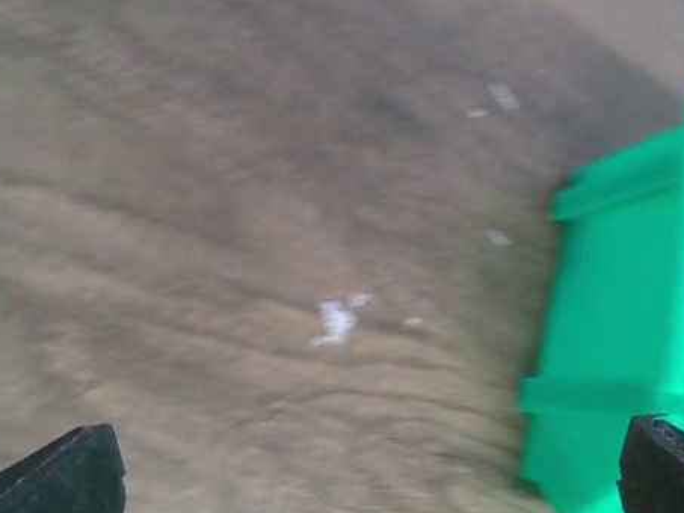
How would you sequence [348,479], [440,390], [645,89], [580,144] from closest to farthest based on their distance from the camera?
[348,479], [440,390], [580,144], [645,89]

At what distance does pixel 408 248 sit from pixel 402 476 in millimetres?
90

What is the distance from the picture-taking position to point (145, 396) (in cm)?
19.9

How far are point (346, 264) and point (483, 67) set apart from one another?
126 mm

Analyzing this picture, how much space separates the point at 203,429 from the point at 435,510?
0.10m

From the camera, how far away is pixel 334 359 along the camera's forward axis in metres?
0.23

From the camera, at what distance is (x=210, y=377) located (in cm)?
20.8

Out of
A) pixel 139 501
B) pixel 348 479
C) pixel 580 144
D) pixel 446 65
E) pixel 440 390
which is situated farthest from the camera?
pixel 580 144

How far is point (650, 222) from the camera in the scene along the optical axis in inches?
8.77

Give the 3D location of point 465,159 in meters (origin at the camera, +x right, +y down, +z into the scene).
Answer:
(0.057, -0.044, 0.267)

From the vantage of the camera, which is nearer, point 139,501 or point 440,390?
point 139,501

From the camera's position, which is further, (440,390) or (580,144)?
(580,144)

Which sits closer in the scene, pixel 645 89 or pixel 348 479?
pixel 348 479

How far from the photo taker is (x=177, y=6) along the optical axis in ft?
0.75

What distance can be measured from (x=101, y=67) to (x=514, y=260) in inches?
7.34

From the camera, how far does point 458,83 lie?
0.27 metres

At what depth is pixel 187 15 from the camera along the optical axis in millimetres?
229

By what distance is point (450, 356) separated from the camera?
245 mm

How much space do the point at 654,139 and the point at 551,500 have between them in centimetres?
15.1

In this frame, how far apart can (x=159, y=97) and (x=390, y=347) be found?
129mm

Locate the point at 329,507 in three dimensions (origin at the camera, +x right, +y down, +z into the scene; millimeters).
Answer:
(-4, 91, 215)

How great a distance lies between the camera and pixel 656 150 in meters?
0.23

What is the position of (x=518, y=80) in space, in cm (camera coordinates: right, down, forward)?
(8.8, -8.8, 28.9)
